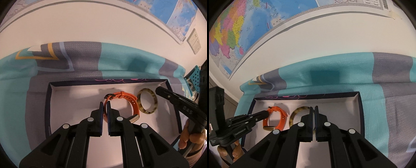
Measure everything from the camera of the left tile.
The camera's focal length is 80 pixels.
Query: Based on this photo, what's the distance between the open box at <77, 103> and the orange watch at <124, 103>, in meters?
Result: 0.087
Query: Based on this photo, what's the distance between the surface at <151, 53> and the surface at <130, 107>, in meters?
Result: 0.187
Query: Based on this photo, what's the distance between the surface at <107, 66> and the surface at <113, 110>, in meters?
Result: 0.140
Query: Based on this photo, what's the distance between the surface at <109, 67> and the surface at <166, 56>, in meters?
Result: 0.243
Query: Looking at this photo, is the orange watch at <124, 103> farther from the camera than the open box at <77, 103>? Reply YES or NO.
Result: YES.
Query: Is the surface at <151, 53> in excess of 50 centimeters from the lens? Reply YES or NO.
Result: NO.
